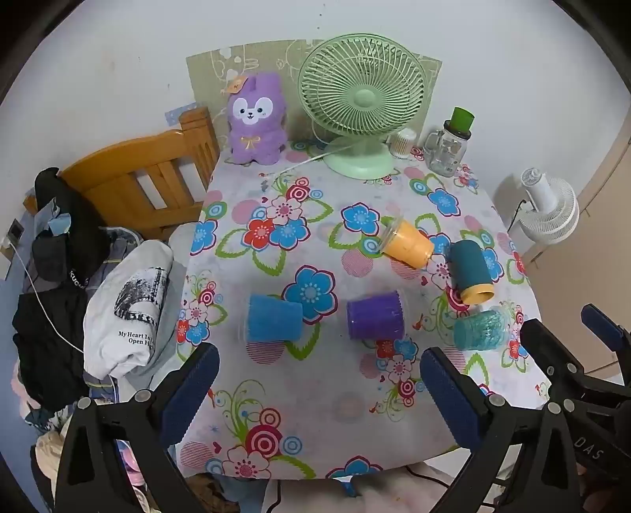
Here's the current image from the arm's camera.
Depth estimate for the spot at (378, 344), please.
1) 34 cm
2) 18 cm
3) 9 cm
4) 65 cm
1)
Not the pixel distance, the real one: how far is the purple plush toy at (256, 118) from the turquoise cup at (479, 328)?
1) 57 cm
2) 32 cm
3) 100 cm
1)
Next, the distance between the small cotton swab box at (403, 144) and the blue cup at (274, 317).
1) 52 cm
2) 37 cm
1)
From where this photo was taken, how far away is the green desk fan at (361, 103)?
1) 65 cm
2) 31 cm
2)
How far away does the flowered tablecloth at (299, 394) sit from the point where this was shot?
1) 11 cm
2) 7 cm
3) 19 cm
4) 31 cm
4)
Does the orange cup at (407, 242) lie farther from the camera than the small cotton swab box at (403, 144)?
1) Yes
2) No
2)
Please give distance of the wooden chair at (125, 158) from the purple cup at (376, 316).
1) 148 cm
2) 295 cm
3) 74 cm
4) 588 cm
3)
